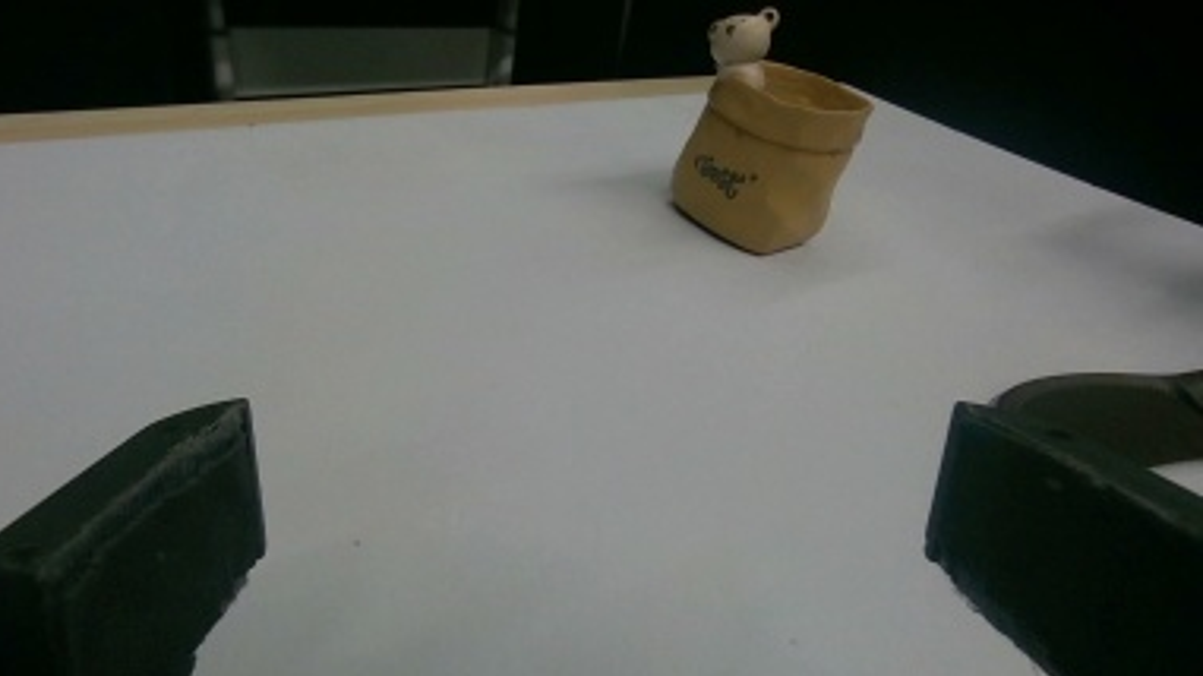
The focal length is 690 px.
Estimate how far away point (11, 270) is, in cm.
25.7
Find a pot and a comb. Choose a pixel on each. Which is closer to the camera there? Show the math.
Pot: at (768, 156), depth ≈ 32.9 cm
Comb: at (1113, 409), depth ≈ 28.8 cm
Compare the depths: 28.8 < 32.9
Closer to the camera: comb
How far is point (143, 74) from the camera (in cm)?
124.7
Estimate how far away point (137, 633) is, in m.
0.062
